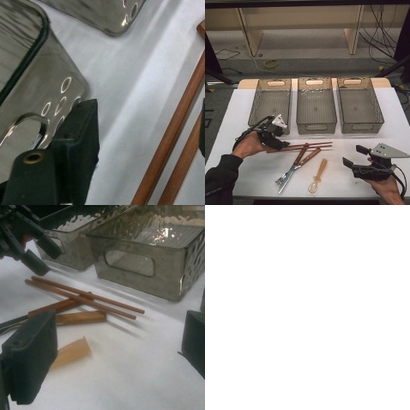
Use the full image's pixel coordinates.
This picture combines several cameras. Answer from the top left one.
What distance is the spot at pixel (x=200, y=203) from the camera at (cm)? 12.8 centimetres
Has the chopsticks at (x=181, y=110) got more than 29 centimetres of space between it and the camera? no
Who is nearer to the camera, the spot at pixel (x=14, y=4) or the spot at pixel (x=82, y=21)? the spot at pixel (x=14, y=4)
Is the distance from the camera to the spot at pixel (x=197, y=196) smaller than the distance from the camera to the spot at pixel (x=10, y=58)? yes
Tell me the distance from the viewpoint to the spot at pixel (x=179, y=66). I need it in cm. 14.8 centimetres
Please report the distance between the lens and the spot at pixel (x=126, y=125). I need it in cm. 14.6 centimetres
